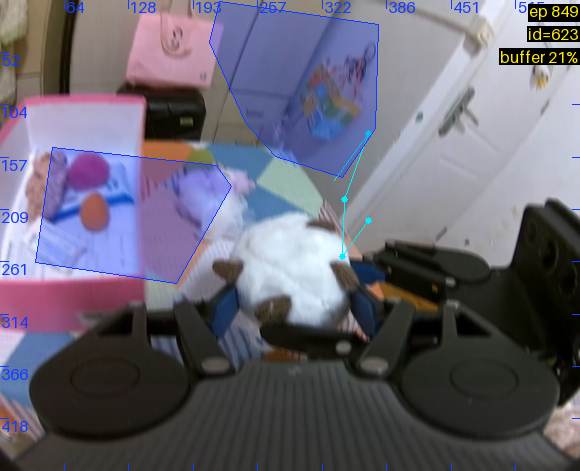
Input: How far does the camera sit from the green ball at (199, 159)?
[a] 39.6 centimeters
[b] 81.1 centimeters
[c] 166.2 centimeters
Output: a
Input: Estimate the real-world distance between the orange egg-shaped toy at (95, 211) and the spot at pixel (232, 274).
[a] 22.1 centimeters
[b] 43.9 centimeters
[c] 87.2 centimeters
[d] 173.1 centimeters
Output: a
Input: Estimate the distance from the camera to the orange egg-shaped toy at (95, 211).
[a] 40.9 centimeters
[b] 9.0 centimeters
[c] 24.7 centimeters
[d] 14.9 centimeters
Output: c
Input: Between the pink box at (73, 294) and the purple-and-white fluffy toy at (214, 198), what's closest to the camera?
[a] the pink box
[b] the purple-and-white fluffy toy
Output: a
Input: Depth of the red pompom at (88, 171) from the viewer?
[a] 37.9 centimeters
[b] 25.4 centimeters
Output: b
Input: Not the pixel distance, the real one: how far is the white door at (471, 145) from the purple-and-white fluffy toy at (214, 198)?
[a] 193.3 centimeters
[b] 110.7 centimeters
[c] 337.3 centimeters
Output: b
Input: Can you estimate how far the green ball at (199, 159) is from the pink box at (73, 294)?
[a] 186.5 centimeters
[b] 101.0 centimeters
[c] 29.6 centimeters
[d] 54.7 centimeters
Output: c
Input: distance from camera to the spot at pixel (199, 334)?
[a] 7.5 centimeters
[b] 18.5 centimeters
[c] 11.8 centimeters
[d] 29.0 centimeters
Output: a
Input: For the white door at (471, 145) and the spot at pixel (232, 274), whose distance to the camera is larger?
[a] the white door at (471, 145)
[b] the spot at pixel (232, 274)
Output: a
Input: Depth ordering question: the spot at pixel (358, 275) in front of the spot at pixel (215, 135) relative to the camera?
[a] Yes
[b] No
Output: a
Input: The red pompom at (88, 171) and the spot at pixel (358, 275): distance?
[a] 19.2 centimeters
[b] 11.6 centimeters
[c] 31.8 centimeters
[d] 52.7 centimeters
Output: c
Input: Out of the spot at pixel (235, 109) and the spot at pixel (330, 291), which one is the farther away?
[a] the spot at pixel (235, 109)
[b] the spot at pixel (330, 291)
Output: a
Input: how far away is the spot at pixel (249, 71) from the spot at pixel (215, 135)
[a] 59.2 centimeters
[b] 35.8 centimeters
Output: b
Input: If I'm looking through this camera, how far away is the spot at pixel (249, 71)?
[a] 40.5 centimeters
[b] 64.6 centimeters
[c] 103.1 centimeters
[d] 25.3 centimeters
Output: c
